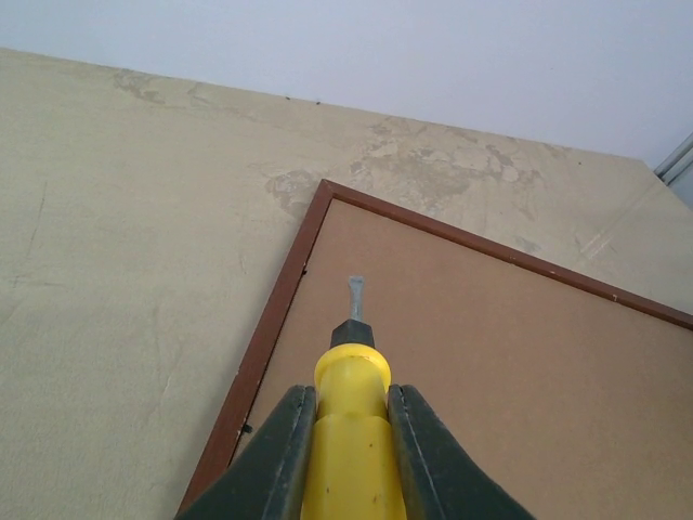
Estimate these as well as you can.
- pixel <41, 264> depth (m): 0.29
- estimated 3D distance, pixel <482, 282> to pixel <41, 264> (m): 0.36
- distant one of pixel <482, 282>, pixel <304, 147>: pixel <304, 147>
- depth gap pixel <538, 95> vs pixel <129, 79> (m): 0.14
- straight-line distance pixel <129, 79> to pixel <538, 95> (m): 0.53
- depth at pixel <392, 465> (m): 0.06
